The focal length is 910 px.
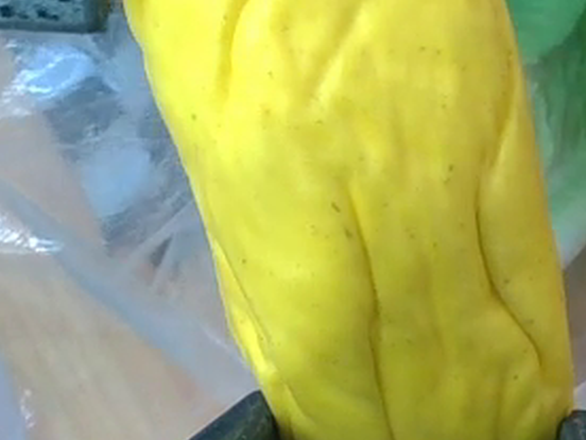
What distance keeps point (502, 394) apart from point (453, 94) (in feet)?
0.137

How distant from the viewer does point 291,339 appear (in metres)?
0.121

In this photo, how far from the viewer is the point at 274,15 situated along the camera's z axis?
0.110 m

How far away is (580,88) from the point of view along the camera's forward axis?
285mm

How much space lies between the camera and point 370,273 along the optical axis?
4.61 inches

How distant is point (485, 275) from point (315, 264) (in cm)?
2.3

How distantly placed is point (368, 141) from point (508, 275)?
0.027 m

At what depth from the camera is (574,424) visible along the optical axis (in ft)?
0.401

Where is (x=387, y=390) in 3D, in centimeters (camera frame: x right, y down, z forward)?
(1.3, 2.3, 12.2)

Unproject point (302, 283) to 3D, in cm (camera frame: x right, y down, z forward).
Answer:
(0.2, 0.8, 11.7)

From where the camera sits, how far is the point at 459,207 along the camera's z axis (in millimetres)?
115

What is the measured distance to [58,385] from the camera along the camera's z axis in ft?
1.482

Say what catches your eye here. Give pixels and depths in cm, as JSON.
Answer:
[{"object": "yellow fruit", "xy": [364, 209], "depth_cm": 11.4}]

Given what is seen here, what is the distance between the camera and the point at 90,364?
0.447 meters
